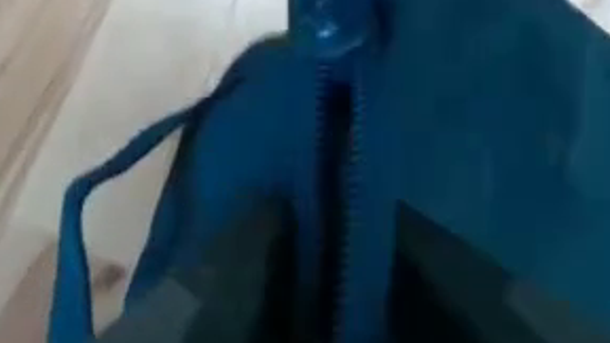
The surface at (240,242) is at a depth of 8.4cm.
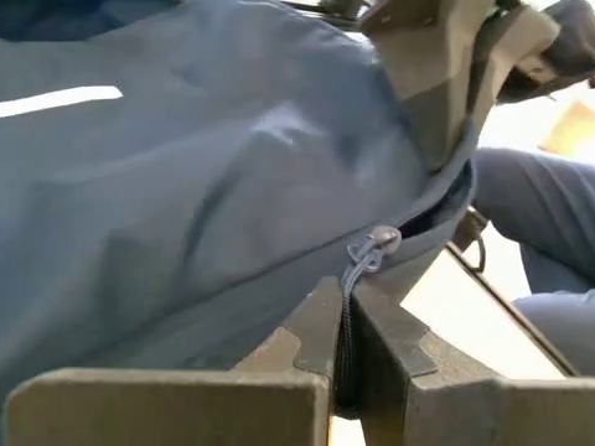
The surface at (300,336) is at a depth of 6.9cm.
